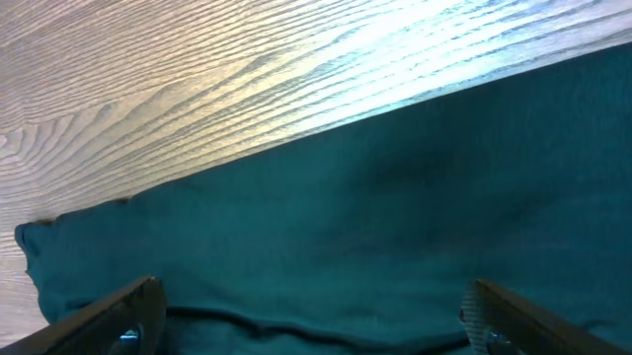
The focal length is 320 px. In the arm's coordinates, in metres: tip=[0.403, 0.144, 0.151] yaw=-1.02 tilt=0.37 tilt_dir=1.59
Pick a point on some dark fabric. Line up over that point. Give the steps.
Dark fabric: pixel (314, 246)
Where the gripper would land: (381, 175)
Error right in the image: about -0.052 m
Error up in the image: about -0.065 m
Image right, in the arm's axes = (cos(yaw), sin(yaw)) = (cos(-1.02), sin(-1.02)) = (0.523, -0.852)
Image up, in the arm's axes = (-sin(yaw), cos(yaw)) = (0.852, 0.523)
Move = error right * image right + error up * image up = -0.052 * (0.523, -0.852) + (-0.065) * (0.852, 0.523) = (-0.083, 0.010) m
Goal = tip + move = (0.403, 0.144) + (-0.083, 0.010) = (0.320, 0.154) m
Length of the move = sqrt((-0.083)^2 + 0.010^2) = 0.084 m
Lined up to begin with (within 0.02 m)? 0.084 >= 0.02, so no
